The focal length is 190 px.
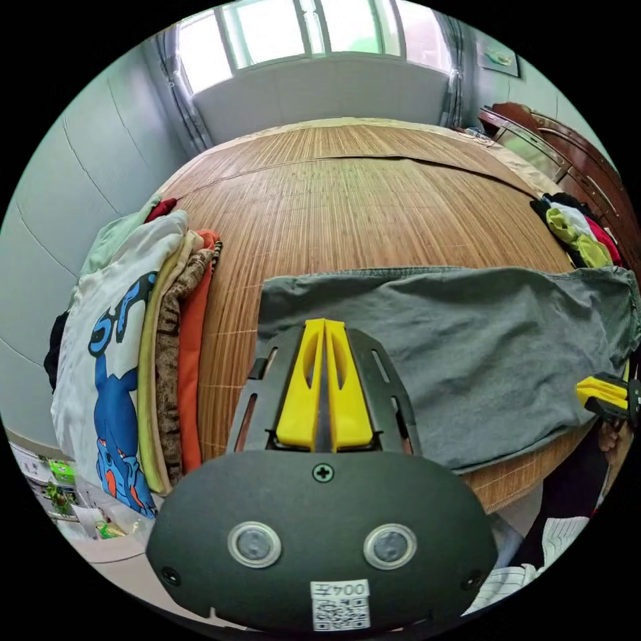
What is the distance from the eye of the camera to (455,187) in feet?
1.171

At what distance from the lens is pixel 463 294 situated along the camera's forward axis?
215mm

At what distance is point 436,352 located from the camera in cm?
19.8

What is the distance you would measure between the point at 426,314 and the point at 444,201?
1.107 feet

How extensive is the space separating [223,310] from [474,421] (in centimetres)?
37.0

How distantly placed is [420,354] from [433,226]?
26.5 centimetres

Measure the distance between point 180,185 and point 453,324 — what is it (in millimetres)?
1153

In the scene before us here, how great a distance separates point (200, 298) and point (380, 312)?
267 mm

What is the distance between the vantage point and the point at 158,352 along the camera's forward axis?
17.4cm

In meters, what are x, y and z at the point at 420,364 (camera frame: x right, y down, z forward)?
(0.111, 0.042, 0.195)

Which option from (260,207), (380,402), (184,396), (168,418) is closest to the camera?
(380,402)

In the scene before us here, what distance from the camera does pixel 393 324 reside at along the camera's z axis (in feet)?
0.718

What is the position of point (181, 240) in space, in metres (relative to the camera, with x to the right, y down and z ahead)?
(-0.205, -0.125, 0.213)

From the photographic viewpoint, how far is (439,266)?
246 mm

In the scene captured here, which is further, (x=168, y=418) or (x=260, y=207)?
(x=260, y=207)

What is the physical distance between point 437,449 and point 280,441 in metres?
0.187

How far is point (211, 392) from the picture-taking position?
219 millimetres

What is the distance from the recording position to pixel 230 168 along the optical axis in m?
0.542

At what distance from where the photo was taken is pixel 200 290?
10.31 inches

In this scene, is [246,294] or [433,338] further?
[246,294]

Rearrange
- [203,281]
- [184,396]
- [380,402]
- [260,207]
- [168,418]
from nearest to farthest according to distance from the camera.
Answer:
[380,402] → [168,418] → [184,396] → [203,281] → [260,207]

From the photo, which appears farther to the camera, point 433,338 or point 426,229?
point 426,229

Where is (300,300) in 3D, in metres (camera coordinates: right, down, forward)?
(-0.027, -0.033, 0.230)
